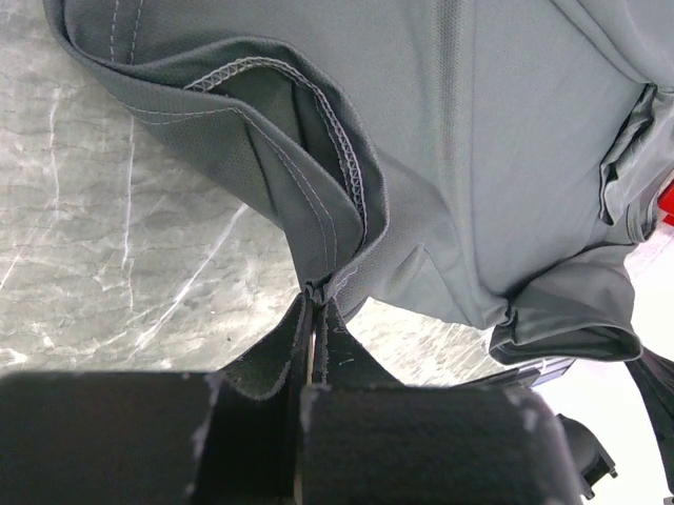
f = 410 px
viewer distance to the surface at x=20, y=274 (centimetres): 14.8
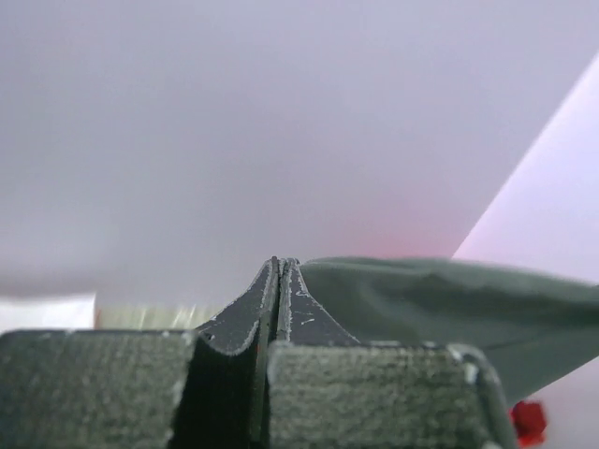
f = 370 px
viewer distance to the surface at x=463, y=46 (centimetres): 69.3
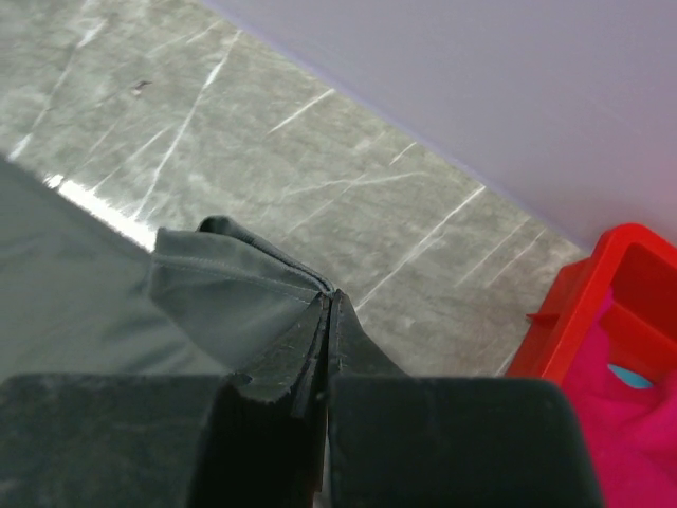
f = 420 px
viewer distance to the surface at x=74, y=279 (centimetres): 29.2
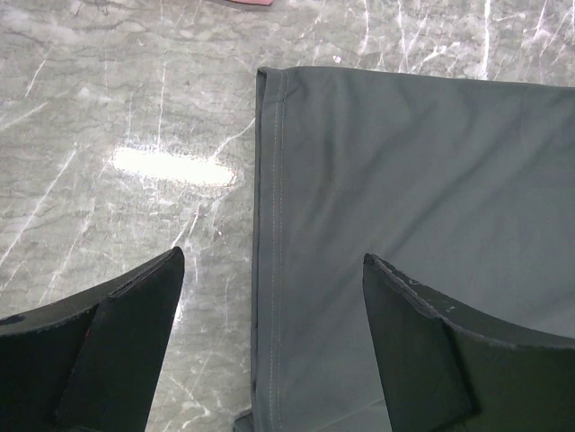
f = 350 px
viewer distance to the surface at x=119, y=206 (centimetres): 27.2
